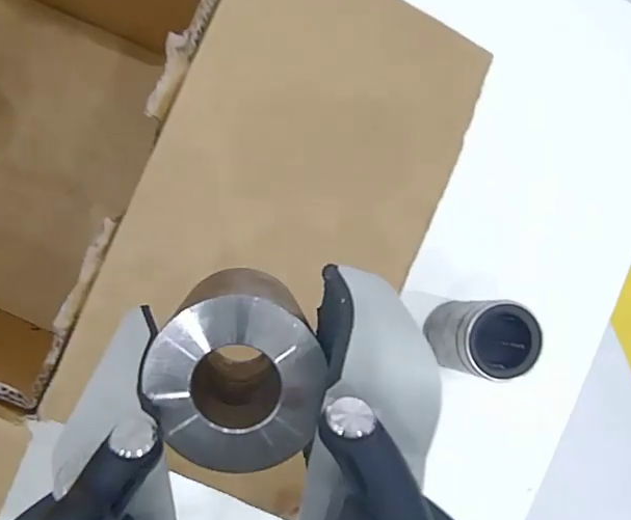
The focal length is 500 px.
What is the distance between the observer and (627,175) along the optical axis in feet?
1.346

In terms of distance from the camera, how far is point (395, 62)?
225 millimetres

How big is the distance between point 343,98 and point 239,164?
53mm

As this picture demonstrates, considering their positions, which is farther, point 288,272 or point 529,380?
point 529,380

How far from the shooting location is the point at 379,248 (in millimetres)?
216

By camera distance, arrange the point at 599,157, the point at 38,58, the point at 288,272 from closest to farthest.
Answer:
the point at 288,272 < the point at 38,58 < the point at 599,157

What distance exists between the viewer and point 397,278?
0.216 meters

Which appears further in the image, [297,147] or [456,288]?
[456,288]

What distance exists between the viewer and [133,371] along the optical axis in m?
0.098

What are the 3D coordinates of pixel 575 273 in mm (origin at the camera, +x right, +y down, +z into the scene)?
(198, 10, 397)

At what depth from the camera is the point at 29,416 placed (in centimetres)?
19.2

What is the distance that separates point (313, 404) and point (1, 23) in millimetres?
394

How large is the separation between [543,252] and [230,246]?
0.923 feet

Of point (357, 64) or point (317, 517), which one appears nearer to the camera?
point (317, 517)

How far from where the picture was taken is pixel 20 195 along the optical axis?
0.338 metres

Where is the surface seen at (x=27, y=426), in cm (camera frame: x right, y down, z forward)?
(-12.0, 6.9, 18.8)

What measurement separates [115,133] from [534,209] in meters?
0.319

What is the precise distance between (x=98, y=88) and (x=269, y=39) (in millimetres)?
196

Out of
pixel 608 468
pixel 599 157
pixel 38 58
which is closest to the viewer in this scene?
pixel 38 58

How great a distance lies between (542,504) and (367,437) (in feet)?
3.542

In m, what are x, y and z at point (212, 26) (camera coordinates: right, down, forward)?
(-0.044, -0.100, 0.214)

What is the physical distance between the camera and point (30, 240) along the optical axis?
33.7 cm

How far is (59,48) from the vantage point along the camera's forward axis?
0.351m
